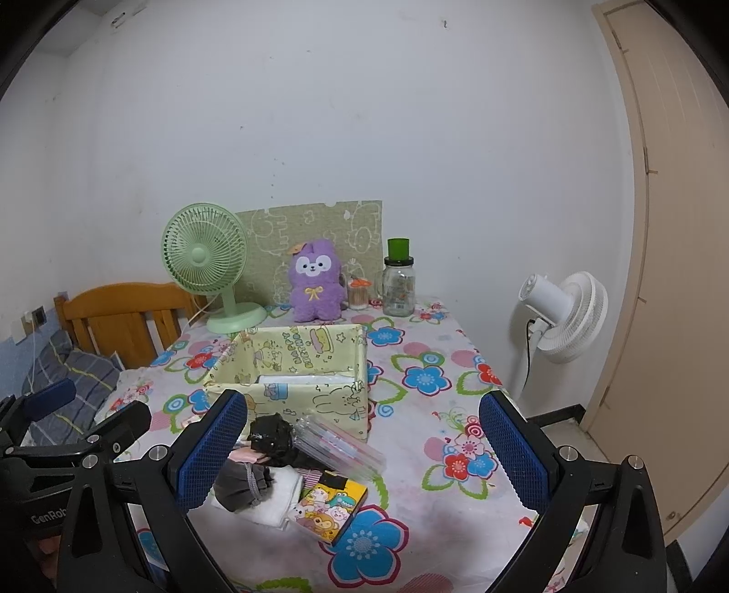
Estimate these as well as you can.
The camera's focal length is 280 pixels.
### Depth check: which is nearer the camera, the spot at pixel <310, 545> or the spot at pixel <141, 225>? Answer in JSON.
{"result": "spot at pixel <310, 545>"}

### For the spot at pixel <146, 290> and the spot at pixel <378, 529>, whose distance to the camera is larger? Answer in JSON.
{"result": "spot at pixel <146, 290>"}

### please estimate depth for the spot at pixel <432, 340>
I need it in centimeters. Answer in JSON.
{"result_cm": 56.8}

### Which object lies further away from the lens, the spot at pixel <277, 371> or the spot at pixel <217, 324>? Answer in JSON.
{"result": "spot at pixel <217, 324>"}

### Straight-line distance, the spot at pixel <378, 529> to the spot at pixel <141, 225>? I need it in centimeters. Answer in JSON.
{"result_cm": 101.7}

